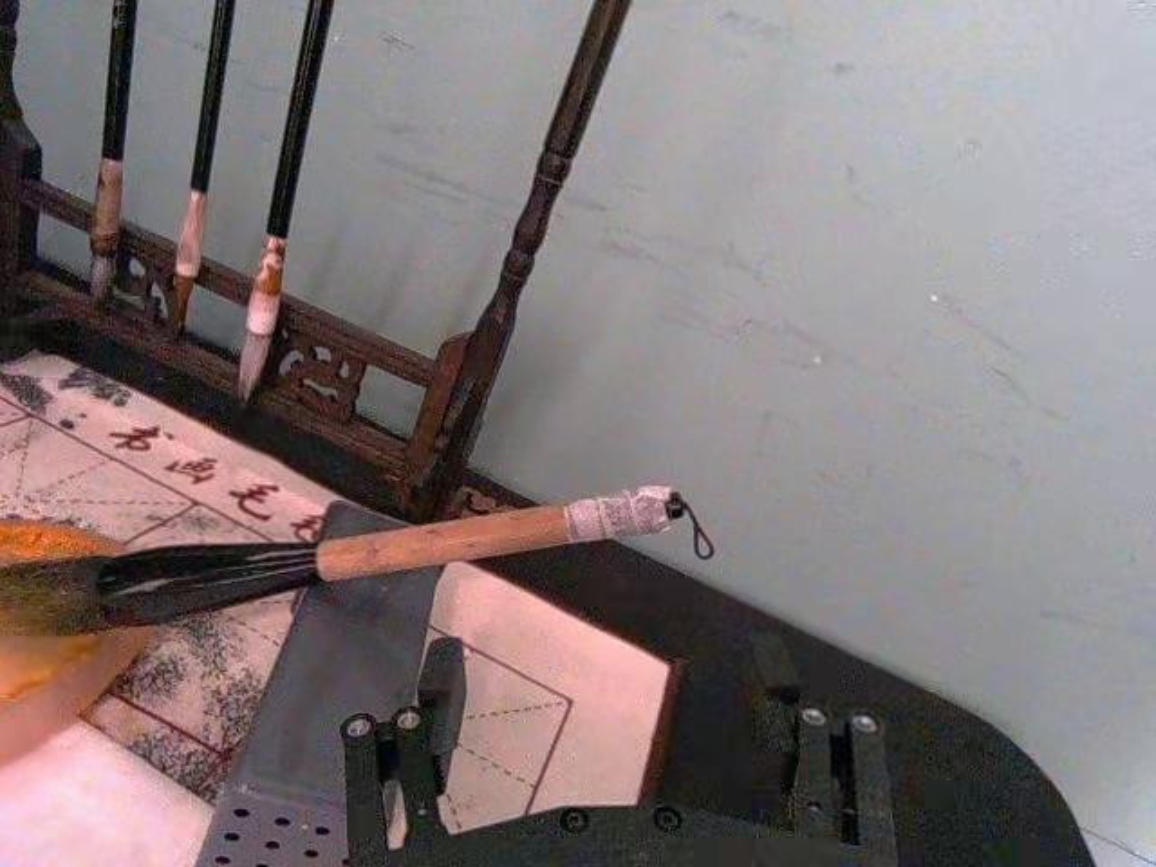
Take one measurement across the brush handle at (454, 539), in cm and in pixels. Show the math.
Physical size ≈ 11.2 cm
Opposite edges: (316, 560), (668, 507)
Apparent size = √((668 − 316)² + (560 − 507)²) = 356 px
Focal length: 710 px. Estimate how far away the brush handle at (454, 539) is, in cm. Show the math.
Depth = focal length × physical size ÷ apparent size = 710 × 11.2 ÷ 356 = 22.3 cm
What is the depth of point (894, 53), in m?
0.32
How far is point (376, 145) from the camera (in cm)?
41.0
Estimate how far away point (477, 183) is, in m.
0.40
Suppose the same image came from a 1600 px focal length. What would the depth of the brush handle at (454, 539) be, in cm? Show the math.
Depth = focal length × physical size ÷ apparent size = 1600 × 11.2 ÷ 356 = 50.3 cm
